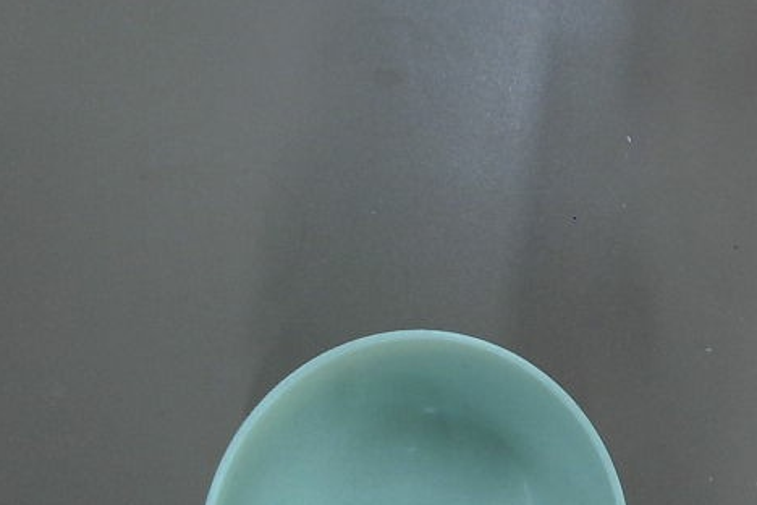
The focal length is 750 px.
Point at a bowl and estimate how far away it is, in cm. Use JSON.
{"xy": [418, 491], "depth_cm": 28.7}
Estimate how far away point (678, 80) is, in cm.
33.7
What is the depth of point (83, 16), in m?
0.331
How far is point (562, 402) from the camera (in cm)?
24.7
